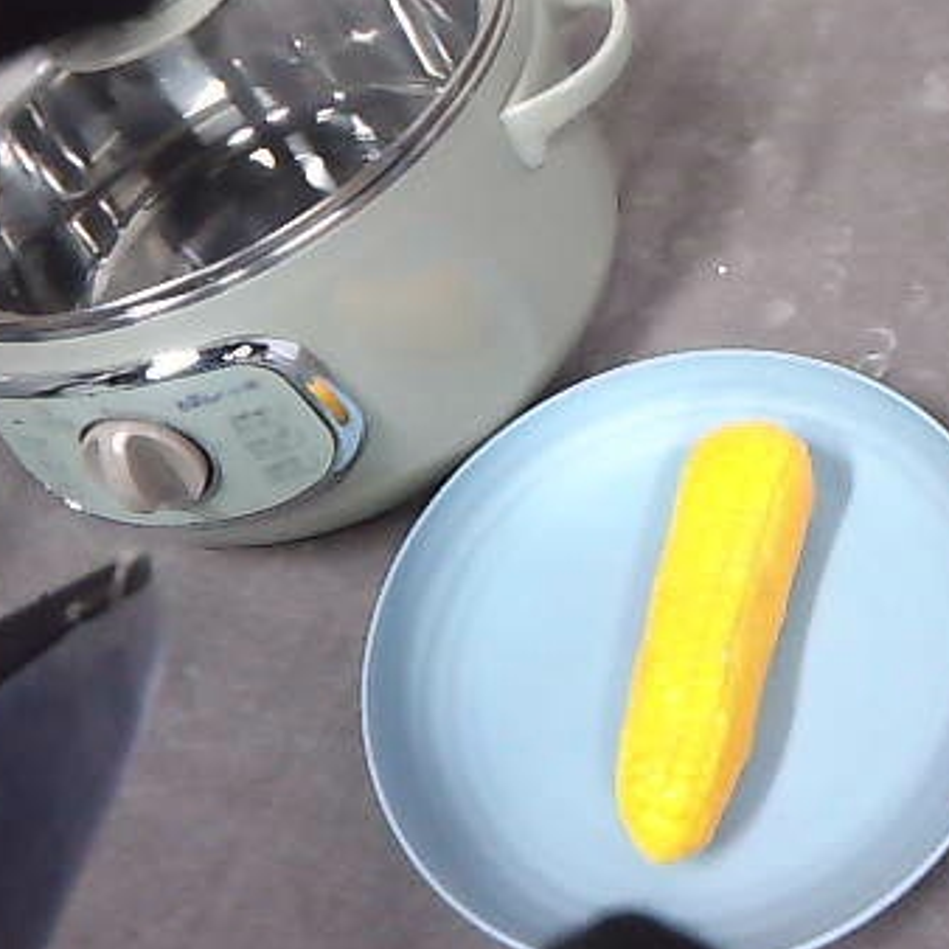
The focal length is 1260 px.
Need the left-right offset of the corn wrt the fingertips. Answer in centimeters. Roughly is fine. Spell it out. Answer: right four centimetres
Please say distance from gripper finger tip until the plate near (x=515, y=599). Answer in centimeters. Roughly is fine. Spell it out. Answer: twenty-nine centimetres
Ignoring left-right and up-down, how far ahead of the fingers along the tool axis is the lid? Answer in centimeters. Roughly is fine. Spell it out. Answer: forty centimetres
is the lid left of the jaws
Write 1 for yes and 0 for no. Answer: 1
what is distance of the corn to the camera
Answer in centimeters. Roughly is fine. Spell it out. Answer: thirty-seven centimetres
